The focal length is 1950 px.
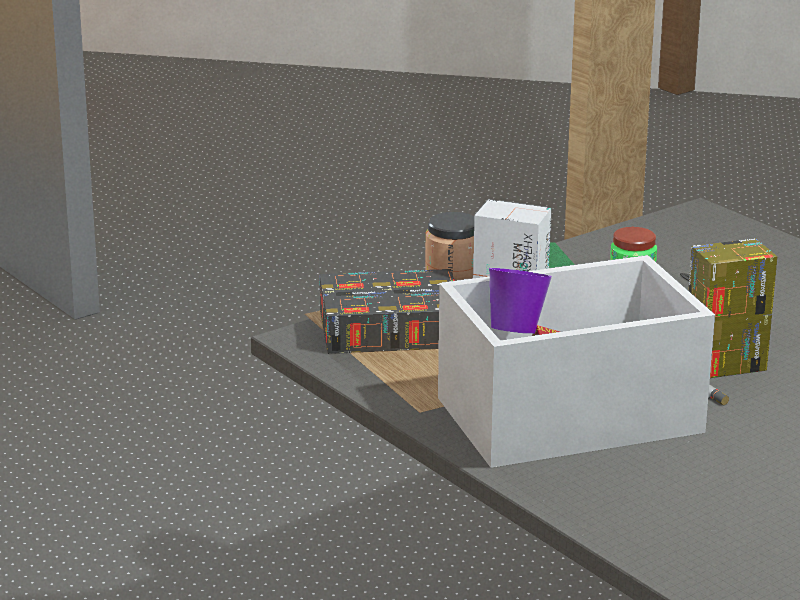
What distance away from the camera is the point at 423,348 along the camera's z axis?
109.09 inches

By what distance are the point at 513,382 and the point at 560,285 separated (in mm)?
236

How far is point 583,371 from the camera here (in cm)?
245.2

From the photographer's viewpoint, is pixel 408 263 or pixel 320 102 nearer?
pixel 408 263

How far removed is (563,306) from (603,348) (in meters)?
0.19

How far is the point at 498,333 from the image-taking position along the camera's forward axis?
102.83 inches

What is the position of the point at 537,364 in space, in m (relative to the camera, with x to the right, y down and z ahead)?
(0.171, 0.080, 2.426)

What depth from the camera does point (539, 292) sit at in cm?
252.1

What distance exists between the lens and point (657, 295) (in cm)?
260.9

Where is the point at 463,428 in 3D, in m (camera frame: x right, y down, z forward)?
(0.083, 0.168, 2.550)

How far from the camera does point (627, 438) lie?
8.254 ft

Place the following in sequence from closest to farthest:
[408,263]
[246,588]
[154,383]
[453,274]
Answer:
[453,274] < [246,588] < [154,383] < [408,263]

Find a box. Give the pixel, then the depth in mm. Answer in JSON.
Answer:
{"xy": [736, 302], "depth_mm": 2656}

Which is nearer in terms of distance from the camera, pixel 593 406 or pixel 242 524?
pixel 593 406

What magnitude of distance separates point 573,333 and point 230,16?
13.179ft

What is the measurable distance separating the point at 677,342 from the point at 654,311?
15.0 cm

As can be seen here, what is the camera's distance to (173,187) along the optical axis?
529.4cm

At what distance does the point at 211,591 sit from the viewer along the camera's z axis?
11.467 feet
